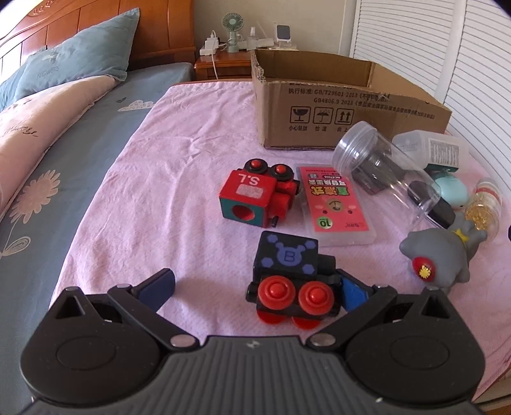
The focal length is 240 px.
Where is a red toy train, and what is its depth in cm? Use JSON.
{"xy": [258, 193], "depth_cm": 16.6}
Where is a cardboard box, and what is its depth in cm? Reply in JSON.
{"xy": [311, 97], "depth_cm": 20.4}
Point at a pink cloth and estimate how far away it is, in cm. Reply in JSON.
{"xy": [153, 215], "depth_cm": 19.0}
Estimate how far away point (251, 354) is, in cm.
5.4
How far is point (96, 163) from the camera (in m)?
0.382
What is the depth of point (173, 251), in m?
0.167
